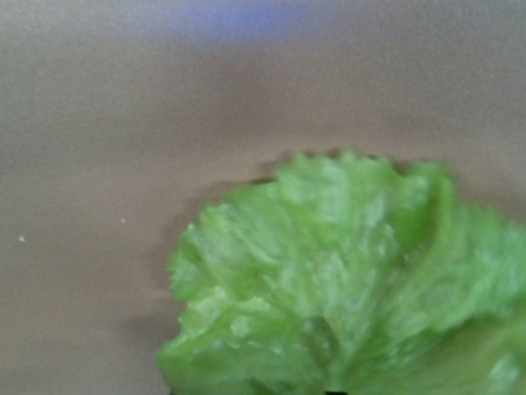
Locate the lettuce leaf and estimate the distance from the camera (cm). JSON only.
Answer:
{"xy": [357, 315], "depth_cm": 13.3}

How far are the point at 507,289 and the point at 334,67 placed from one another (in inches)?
2.99

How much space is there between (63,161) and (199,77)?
0.144 ft

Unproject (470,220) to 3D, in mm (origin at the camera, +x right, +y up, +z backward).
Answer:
(55, -6, -129)

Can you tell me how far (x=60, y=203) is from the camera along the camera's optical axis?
0.470ft

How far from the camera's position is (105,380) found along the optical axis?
16.7cm

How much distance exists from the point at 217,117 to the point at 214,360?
0.065 meters

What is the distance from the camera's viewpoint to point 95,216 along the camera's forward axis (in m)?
0.144

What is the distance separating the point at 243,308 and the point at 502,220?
0.076 meters

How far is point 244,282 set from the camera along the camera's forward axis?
135 millimetres

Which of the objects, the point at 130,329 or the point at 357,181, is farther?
the point at 130,329

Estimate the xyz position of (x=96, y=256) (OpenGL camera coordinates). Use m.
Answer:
(-0.048, -0.017, -0.149)

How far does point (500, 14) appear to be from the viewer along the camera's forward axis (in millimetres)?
121

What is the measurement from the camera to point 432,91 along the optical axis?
0.128m

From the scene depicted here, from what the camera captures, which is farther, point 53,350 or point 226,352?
point 53,350

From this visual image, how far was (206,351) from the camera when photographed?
137 mm

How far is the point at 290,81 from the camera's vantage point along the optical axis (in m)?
0.129
